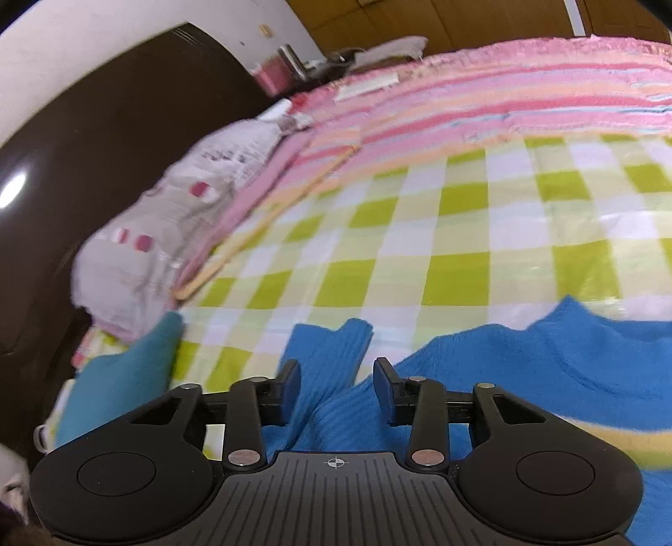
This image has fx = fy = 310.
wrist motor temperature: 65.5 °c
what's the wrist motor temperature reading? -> 65.5 °c
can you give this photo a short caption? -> a black gripper hovers over a blue knitted garment on a bed with checked and striped covers.
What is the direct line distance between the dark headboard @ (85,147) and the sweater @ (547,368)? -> roughly 1057 millimetres
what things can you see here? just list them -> gripper, blue knit garment, checked and striped bedding, pillow, teal cloth, dark headboard
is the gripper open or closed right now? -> open
